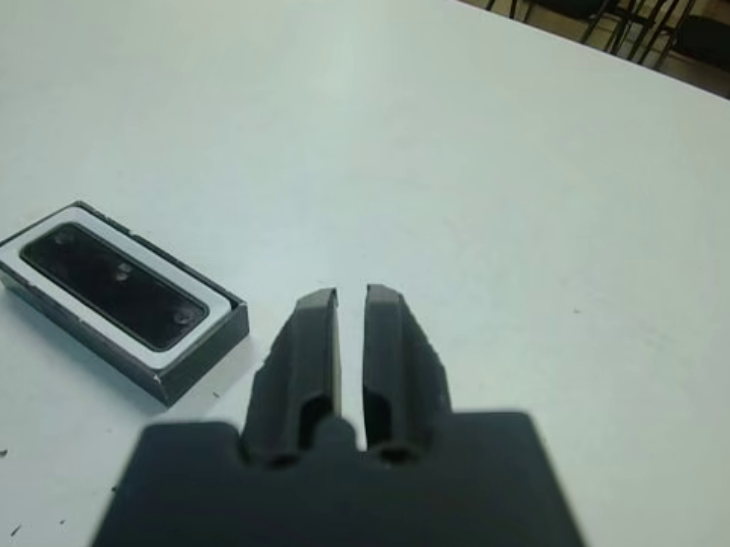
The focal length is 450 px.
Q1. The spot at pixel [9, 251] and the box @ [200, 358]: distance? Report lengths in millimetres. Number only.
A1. 101

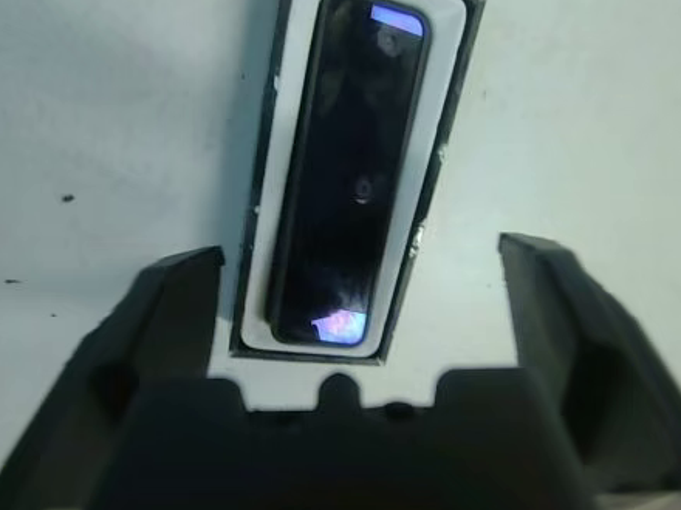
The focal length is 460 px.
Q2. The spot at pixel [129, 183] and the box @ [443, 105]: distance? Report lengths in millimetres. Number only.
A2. 89

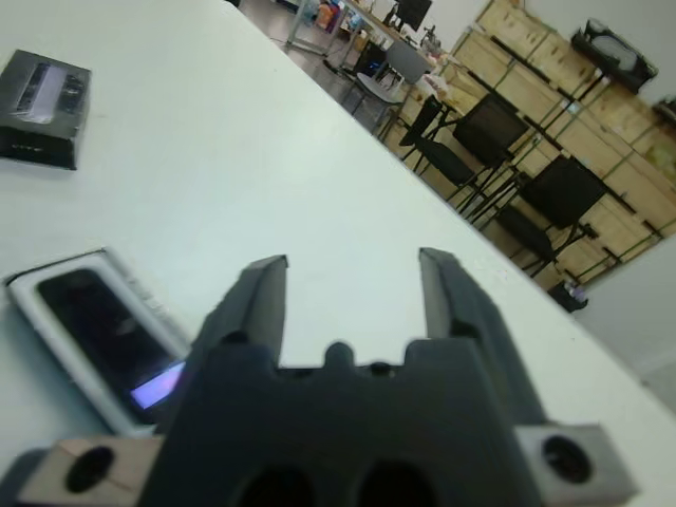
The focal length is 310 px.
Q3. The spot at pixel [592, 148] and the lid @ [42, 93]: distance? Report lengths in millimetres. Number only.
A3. 2934

